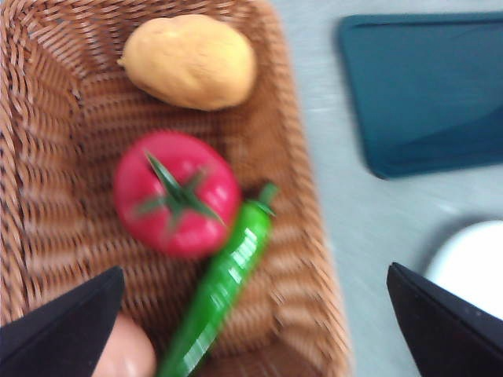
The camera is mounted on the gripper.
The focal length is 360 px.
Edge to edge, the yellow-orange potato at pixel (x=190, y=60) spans sixty-six millimetres.
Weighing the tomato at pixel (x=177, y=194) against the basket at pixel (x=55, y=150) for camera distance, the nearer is the tomato.
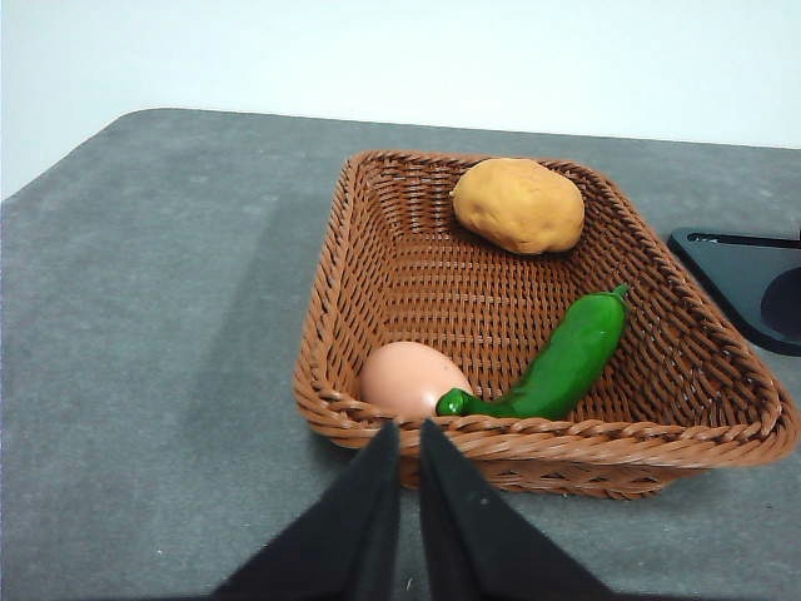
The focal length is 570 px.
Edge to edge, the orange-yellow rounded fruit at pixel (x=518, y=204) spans sixty-four millimetres.
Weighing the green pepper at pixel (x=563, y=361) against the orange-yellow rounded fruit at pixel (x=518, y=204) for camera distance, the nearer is the green pepper.
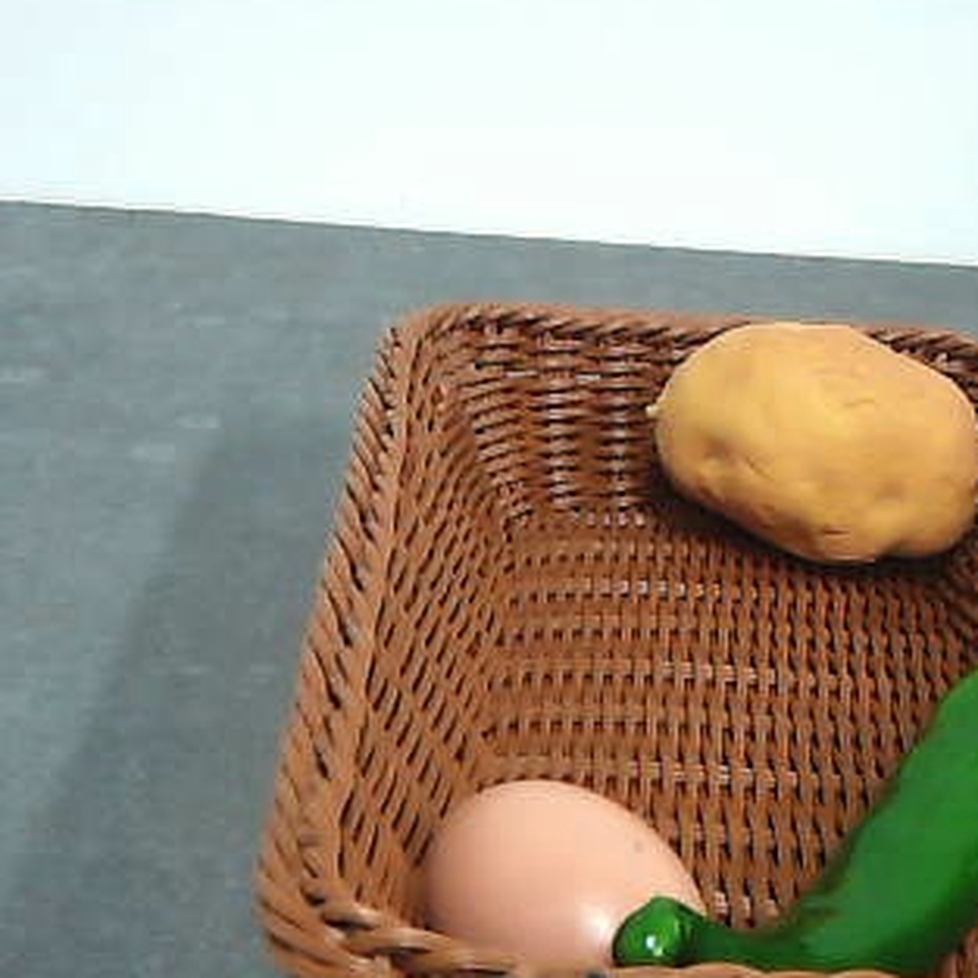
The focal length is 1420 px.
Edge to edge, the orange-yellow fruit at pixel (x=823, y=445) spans sixty-three millimetres.
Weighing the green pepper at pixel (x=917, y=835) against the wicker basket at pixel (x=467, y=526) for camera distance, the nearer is the green pepper.
